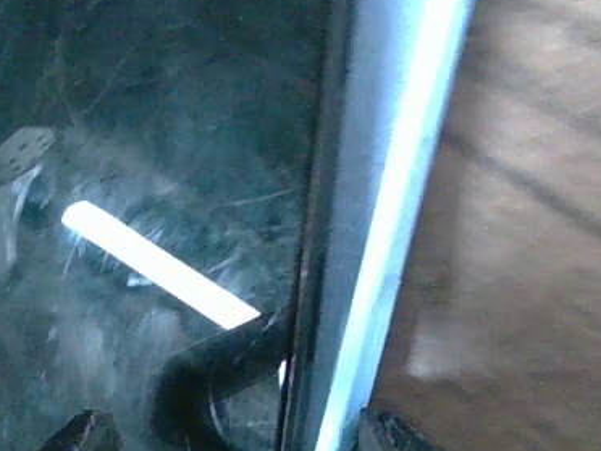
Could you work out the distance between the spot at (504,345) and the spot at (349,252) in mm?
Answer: approx. 25 millimetres
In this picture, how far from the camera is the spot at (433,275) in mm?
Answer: approx. 95 millimetres
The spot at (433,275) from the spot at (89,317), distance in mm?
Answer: approx. 56 millimetres
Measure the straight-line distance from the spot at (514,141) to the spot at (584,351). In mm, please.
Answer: approx. 29 millimetres
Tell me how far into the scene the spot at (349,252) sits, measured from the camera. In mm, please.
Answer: approx. 96 millimetres
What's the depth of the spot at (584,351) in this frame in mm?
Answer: approx. 87 millimetres
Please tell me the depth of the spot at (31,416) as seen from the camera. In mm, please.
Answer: approx. 113 millimetres
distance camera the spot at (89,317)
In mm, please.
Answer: approx. 104 millimetres
